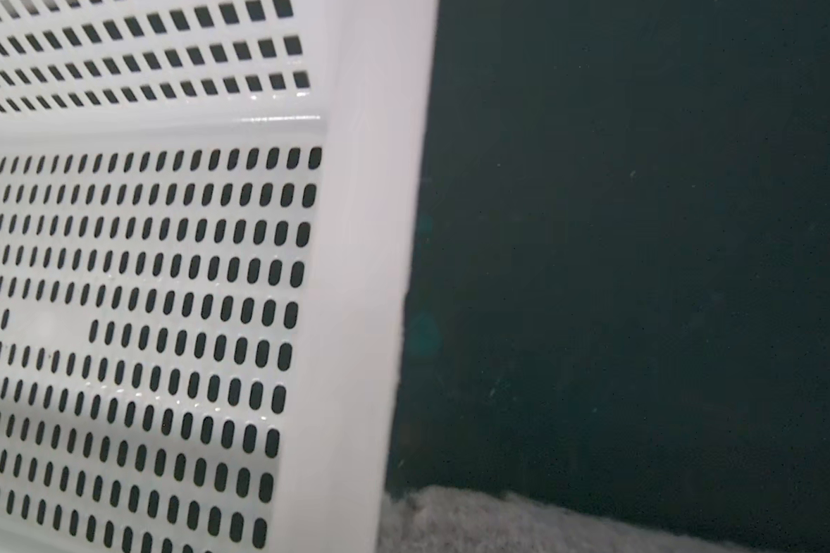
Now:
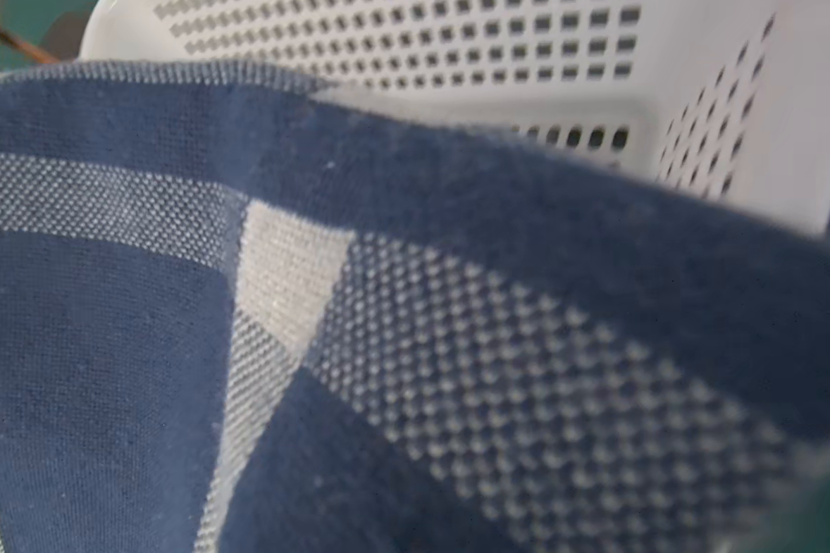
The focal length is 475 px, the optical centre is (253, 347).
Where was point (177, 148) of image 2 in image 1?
out of view
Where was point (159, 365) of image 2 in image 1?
out of view
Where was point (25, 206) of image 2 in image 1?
out of view
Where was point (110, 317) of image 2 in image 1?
out of view
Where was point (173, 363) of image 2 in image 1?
out of view
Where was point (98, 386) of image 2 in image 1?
out of view
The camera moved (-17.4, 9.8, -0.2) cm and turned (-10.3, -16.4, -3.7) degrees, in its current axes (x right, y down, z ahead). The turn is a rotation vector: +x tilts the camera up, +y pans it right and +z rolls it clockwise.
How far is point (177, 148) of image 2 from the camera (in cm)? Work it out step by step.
In image 1: out of view, so can't triangulate
Depth ≈ 11.4 cm
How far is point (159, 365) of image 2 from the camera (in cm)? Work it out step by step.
In image 1: out of view, so can't triangulate
Depth ≈ 12.7 cm
